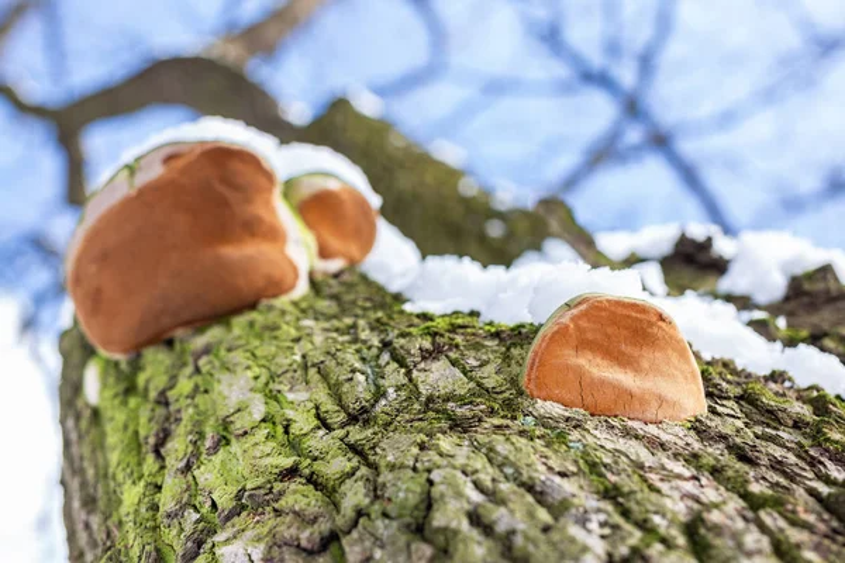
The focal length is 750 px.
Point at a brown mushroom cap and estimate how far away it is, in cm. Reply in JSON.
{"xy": [179, 247], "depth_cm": 40.0}
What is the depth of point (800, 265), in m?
0.479
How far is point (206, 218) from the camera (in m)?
0.403
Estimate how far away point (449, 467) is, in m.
0.282
